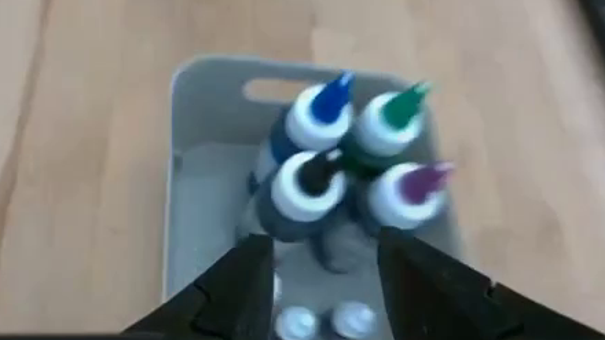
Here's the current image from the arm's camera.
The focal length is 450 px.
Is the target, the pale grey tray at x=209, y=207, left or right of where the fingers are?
Left, as far as I can tell.
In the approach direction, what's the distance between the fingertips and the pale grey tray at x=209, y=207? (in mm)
Roughly 149 mm ahead of the tips.
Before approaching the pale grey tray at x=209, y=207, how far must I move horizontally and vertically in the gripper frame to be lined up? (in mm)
It's 56 mm to the left and 61 mm down in the gripper's frame.
